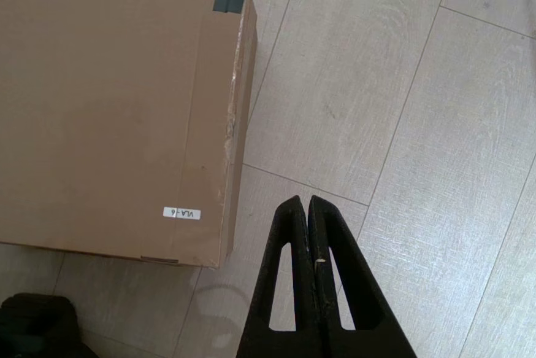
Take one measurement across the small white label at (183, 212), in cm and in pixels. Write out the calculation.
Physical size ≈ 4.2 cm
Opposite edges: (163, 211), (200, 214)
Size in pixels = √((200 - 163)² + (214 - 211)²) = 37 px
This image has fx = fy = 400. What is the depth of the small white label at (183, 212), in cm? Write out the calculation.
Distance = focal length · physical size / size in pixels = 400 · 4.2 / 37 = 45.4 cm
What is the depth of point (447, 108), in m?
0.623
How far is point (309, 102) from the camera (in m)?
0.621
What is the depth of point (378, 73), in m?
0.616
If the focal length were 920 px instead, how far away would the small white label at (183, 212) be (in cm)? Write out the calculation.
Distance = focal length · physical size / size in pixels = 920 · 4.2 / 37 = 104.4 cm
